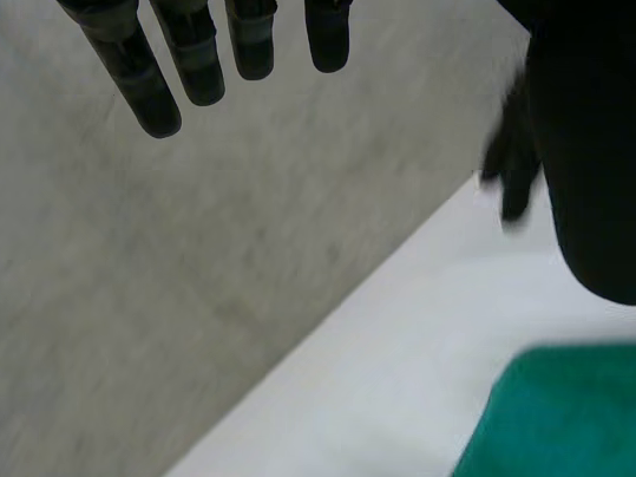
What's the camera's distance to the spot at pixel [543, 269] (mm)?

450 mm

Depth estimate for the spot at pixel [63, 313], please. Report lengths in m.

0.570 m

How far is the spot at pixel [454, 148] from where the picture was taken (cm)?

87.8 cm

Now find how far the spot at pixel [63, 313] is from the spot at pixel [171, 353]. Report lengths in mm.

138 mm

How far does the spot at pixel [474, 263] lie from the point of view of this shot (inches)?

21.8 in

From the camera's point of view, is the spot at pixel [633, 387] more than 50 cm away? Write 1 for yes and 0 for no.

0

